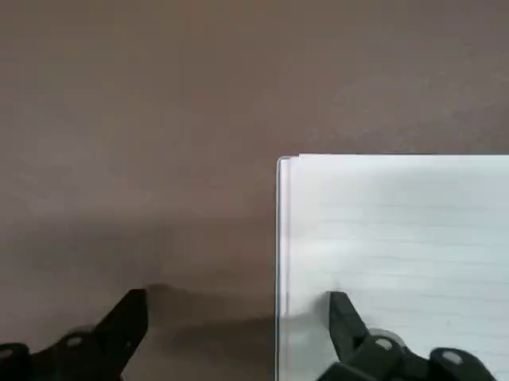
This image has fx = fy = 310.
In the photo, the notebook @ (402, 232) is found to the right of the gripper.
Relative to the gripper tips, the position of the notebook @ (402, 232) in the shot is higher.
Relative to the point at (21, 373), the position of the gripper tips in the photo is higher.
